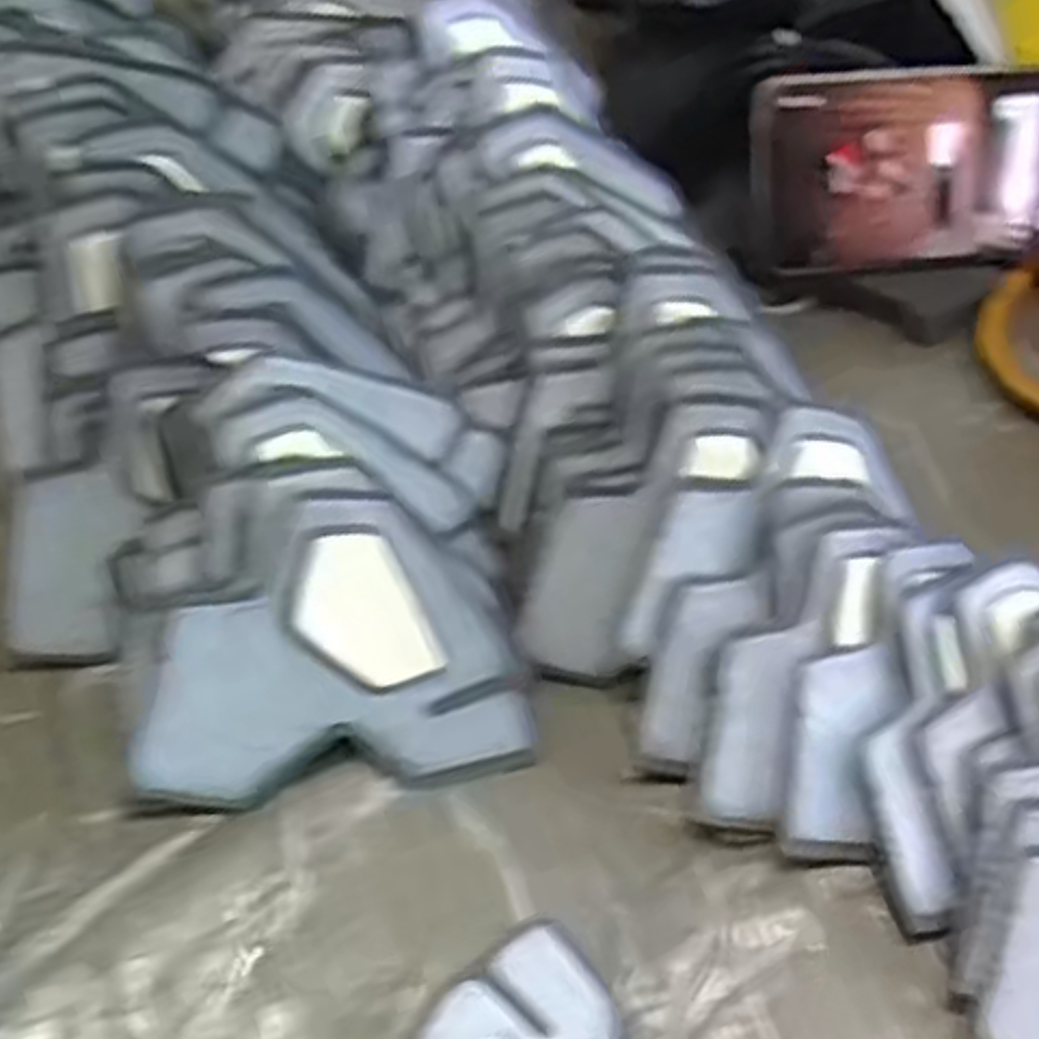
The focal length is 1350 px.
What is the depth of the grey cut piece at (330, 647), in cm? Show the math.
Edges: (123, 667), (524, 667)
Actual size ≈ 13.1 cm
Size in the image = 524 − 123 = 401 px
Depth = focal length × actual size / size in the image = 1350 × 13.1 / 401 = 44.1 cm
